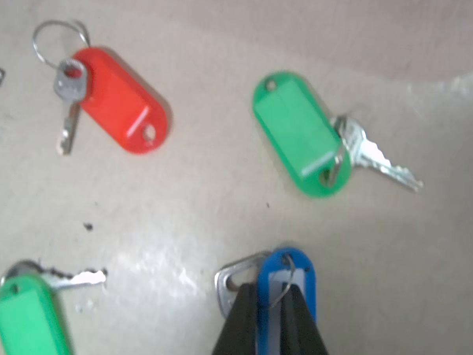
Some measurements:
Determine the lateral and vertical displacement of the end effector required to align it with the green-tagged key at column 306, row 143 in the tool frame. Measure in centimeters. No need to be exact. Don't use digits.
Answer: right by one centimetre, then up by five centimetres
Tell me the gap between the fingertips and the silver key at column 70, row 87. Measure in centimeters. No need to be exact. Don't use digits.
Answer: eleven centimetres
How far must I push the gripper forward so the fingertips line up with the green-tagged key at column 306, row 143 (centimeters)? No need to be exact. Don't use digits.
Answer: three centimetres
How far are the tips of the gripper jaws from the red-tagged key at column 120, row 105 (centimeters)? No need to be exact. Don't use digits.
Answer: nine centimetres
